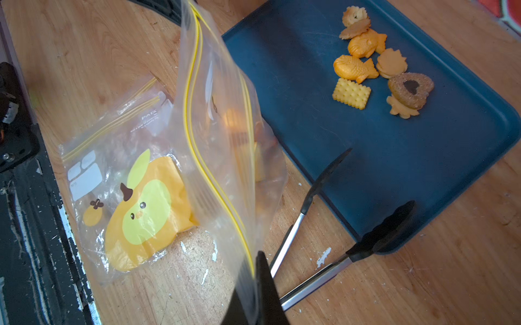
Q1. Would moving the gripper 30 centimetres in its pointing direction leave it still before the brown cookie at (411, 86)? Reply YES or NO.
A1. NO

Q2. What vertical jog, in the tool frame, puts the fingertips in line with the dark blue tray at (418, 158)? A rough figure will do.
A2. down: 2 centimetres

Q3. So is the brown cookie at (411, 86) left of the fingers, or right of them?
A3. right

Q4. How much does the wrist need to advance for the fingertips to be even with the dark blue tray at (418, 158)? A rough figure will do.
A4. ~16 centimetres

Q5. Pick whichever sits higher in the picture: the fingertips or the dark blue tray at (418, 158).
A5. the dark blue tray at (418, 158)

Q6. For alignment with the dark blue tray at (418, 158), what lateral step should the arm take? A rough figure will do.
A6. right: 22 centimetres

